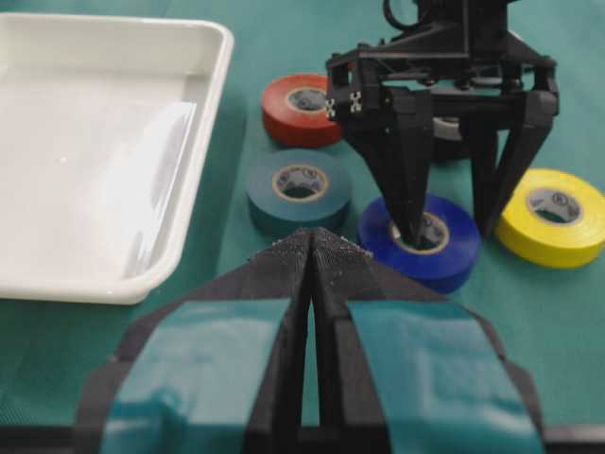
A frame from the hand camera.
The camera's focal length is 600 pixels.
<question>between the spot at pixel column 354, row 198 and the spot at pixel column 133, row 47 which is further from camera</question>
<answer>It's the spot at pixel column 133, row 47.</answer>
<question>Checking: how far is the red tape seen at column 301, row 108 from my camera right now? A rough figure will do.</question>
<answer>It's roughly 424 mm from the lens.</answer>
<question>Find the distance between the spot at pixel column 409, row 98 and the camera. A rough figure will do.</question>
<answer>The spot at pixel column 409, row 98 sits about 275 mm away.</answer>
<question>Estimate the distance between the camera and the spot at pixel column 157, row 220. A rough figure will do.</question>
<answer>About 355 mm.</answer>
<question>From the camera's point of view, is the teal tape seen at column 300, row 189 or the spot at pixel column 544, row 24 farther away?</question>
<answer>The spot at pixel column 544, row 24 is the more distant one.</answer>
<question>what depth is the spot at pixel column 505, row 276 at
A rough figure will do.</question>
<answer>I'd say 333 mm.</answer>
